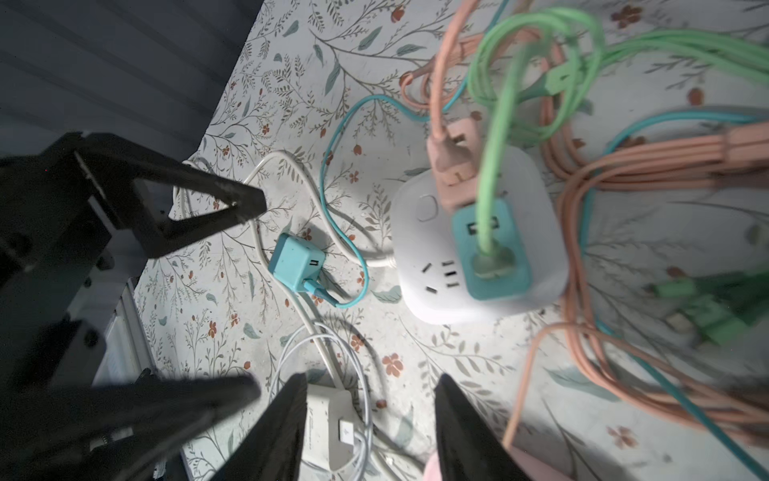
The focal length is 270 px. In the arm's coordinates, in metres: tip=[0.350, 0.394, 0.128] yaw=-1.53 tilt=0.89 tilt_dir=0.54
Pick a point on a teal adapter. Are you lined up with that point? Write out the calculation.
Teal adapter: pixel (297, 259)
Where the gripper would land if lowered straight down: (451, 351)
Error right in the image ~ -0.127 m
Error up in the image ~ 0.071 m
Image right, in the arm's axes = (cos(yaw), sin(yaw)) = (cos(-1.53), sin(-1.53)) = (0.041, -0.999)
Image up, in the arm's axes = (-sin(yaw), cos(yaw)) = (0.999, 0.041)
Move = error right * image right + error up * image up = -0.127 * (0.041, -0.999) + 0.071 * (0.999, 0.041) = (0.066, 0.130) m
Goal = tip + move = (0.350, 0.394) + (0.066, 0.130) = (0.416, 0.524) m
Distance to move = sqrt(0.066**2 + 0.130**2) = 0.146 m
Lined up (within 0.02 m)? 0.146 >= 0.02, so no
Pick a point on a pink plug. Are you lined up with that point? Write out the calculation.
Pink plug: pixel (455, 179)
Where the gripper would land if lowered straight down: (451, 351)
Error right in the image ~ 0.031 m
Error up in the image ~ 0.078 m
Image right, in the arm's axes = (cos(yaw), sin(yaw)) = (cos(-1.53), sin(-1.53)) = (0.041, -0.999)
Image up, in the arm's axes = (-sin(yaw), cos(yaw)) = (0.999, 0.041)
Move = error right * image right + error up * image up = 0.031 * (0.041, -0.999) + 0.078 * (0.999, 0.041) = (0.079, -0.028) m
Goal = tip + move = (0.350, 0.394) + (0.079, -0.028) = (0.429, 0.366) m
Distance to move = sqrt(0.079**2 + (-0.028)**2) = 0.084 m
Lined up (within 0.02 m)? 0.084 >= 0.02, so no
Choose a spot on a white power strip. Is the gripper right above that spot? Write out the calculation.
White power strip: pixel (439, 299)
Where the gripper would land if lowered straight down: (451, 351)
Error right in the image ~ 0.003 m
Error up in the image ~ 0.032 m
Image right, in the arm's axes = (cos(yaw), sin(yaw)) = (cos(-1.53), sin(-1.53)) = (0.041, -0.999)
Image up, in the arm's axes = (-sin(yaw), cos(yaw)) = (0.999, 0.041)
Move = error right * image right + error up * image up = 0.003 * (0.041, -0.999) + 0.032 * (0.999, 0.041) = (0.032, -0.002) m
Goal = tip + move = (0.350, 0.394) + (0.032, -0.002) = (0.382, 0.392) m
Distance to move = sqrt(0.032**2 + (-0.002)**2) = 0.032 m
Lined up (within 0.02 m)? 0.032 >= 0.02, so no
